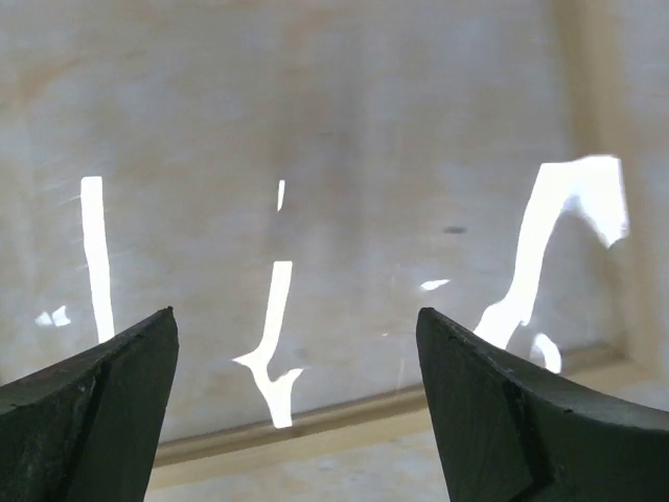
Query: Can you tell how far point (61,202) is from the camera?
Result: about 10.0 inches
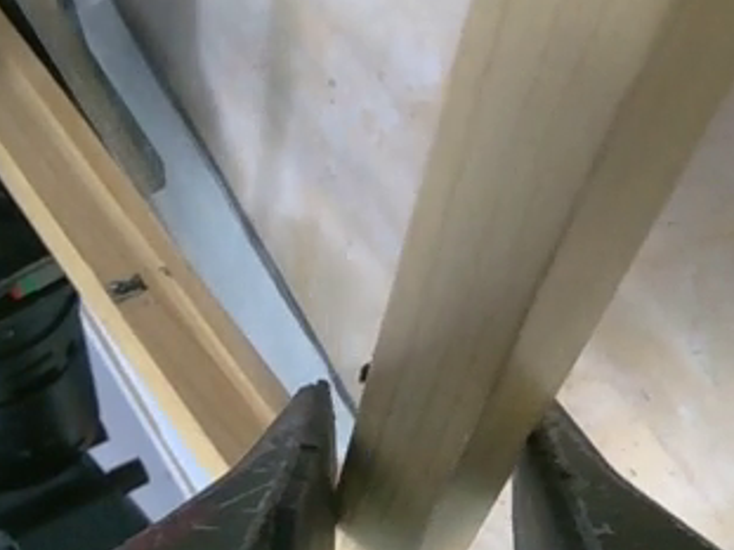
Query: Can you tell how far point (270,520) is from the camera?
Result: about 3.7 inches
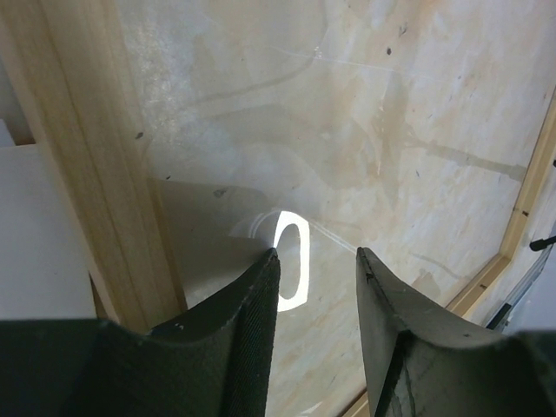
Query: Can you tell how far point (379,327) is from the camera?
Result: about 3.5 inches
